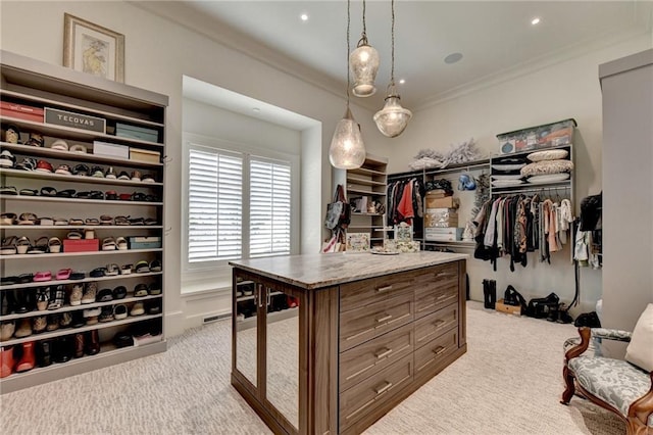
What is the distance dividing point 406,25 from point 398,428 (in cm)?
389

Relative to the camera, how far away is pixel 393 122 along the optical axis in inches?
91.7

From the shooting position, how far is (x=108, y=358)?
2.43 m

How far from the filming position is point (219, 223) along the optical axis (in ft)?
13.1

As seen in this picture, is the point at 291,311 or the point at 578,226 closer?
the point at 291,311

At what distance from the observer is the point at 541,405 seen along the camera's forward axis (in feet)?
6.28

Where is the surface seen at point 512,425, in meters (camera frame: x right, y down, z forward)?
(1.15, 1.28, 1.73)

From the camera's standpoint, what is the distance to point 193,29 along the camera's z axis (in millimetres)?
3260

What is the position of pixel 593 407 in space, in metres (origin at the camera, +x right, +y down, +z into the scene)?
(1.78, 1.27, 1.88)

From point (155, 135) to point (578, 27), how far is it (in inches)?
193

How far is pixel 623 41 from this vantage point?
3428 mm

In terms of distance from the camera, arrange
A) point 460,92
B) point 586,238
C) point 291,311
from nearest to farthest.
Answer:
point 291,311
point 586,238
point 460,92

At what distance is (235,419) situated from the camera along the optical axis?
5.89 feet

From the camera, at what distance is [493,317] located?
3.80 meters

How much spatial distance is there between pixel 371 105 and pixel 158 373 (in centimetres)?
509

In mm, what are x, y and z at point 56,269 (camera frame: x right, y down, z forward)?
(-2395, 457, 2502)

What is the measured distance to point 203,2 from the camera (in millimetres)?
2934

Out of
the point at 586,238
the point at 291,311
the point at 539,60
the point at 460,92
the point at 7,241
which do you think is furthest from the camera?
the point at 460,92

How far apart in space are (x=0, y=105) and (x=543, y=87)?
19.5ft

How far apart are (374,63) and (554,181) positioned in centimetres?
296

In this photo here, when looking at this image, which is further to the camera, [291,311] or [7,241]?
[7,241]

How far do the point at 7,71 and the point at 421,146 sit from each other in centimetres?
533

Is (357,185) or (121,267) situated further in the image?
(357,185)
